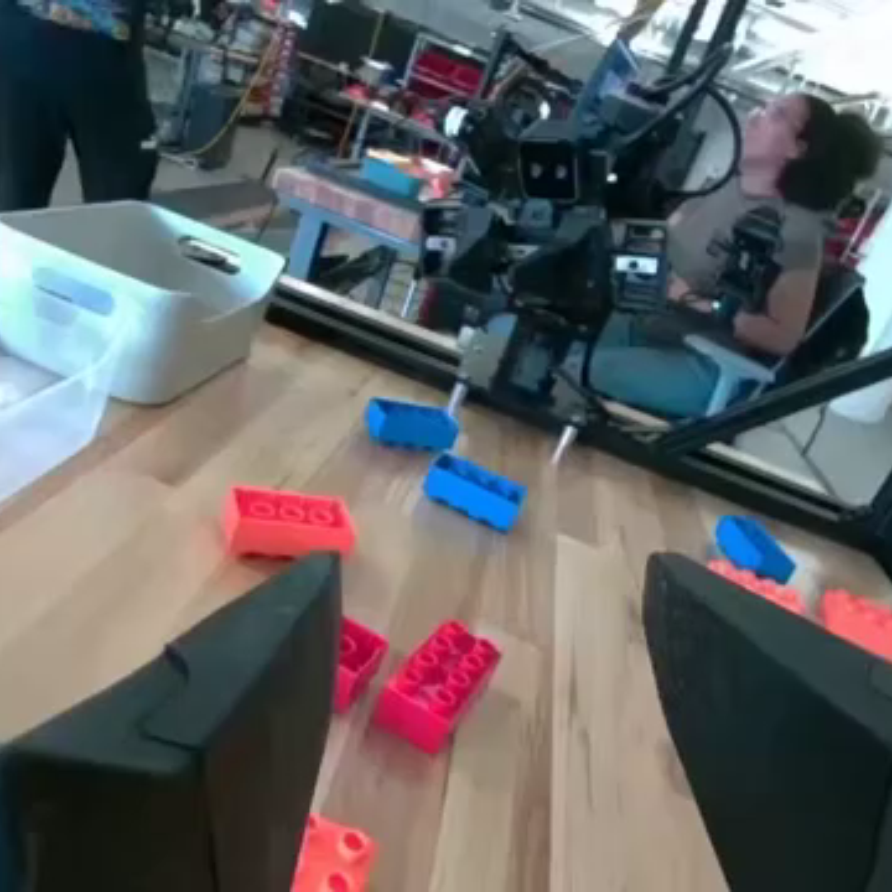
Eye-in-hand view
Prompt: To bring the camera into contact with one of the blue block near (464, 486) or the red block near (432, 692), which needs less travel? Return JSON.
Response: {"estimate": "the red block"}

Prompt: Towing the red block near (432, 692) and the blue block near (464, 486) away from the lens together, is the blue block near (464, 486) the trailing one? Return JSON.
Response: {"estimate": "no"}

